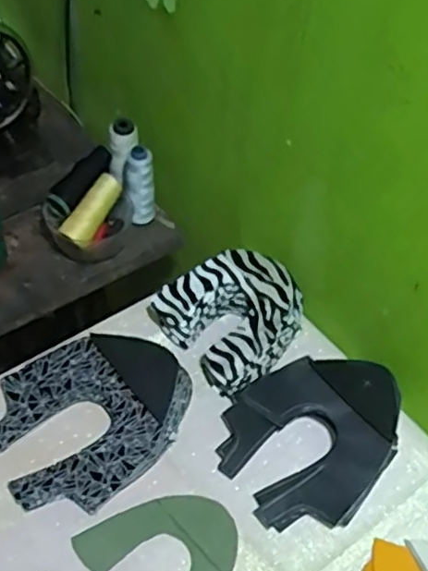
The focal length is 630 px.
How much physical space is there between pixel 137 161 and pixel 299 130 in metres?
0.253

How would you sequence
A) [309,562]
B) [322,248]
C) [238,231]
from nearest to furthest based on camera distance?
[309,562]
[322,248]
[238,231]

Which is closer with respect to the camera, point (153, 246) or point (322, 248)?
point (322, 248)

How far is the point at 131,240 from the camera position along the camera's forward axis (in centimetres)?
95.4

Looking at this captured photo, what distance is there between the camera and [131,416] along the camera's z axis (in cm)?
71.4

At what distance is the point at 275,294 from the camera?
0.817 metres

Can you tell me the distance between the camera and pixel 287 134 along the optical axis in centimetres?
79.1

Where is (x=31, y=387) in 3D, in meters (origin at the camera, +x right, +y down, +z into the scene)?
(-0.215, 0.123, 0.736)

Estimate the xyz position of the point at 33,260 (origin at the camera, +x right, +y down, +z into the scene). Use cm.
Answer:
(-25.8, -2.9, 93.2)

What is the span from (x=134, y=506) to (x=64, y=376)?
17.7 centimetres

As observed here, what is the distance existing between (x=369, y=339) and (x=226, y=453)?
0.772 ft

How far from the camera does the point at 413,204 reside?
2.185ft

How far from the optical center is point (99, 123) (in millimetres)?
1108

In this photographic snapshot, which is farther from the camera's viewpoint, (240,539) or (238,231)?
(238,231)

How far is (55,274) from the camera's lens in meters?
0.926

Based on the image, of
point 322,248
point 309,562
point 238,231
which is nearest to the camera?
point 309,562

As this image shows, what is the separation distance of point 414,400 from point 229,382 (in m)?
0.231

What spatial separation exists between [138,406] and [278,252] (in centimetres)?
29.4

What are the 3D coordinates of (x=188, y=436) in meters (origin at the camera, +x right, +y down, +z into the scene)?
(-0.031, 0.184, 0.741)

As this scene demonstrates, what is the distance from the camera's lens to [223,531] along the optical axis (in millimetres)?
661

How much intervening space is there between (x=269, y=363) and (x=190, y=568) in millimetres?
278

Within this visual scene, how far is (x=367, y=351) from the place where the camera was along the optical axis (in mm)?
813
